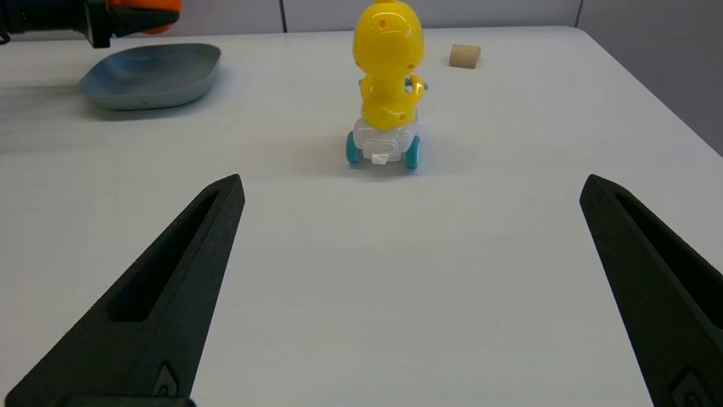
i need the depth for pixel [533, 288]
30.2 cm.
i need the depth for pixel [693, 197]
37.7 cm.
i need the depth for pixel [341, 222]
34.6 cm.
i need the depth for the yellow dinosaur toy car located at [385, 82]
35.1 cm.
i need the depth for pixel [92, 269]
30.2 cm.
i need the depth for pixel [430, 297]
29.5 cm.
